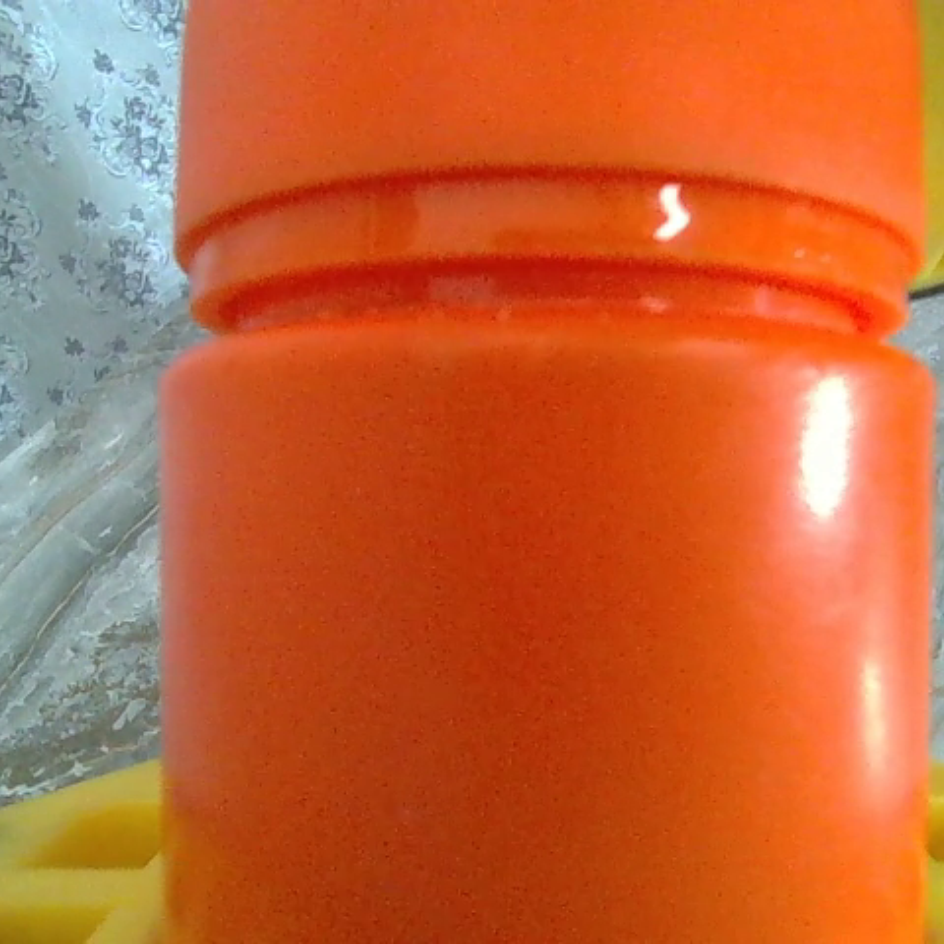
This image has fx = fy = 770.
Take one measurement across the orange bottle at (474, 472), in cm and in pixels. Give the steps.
Actual span ≈ 5.6 cm
Edge pixels: (164, 472), (929, 472)
Span in pixels = 929 - 164 = 765 px
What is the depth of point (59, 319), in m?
0.49
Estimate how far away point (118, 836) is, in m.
0.07
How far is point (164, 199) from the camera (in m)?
0.52
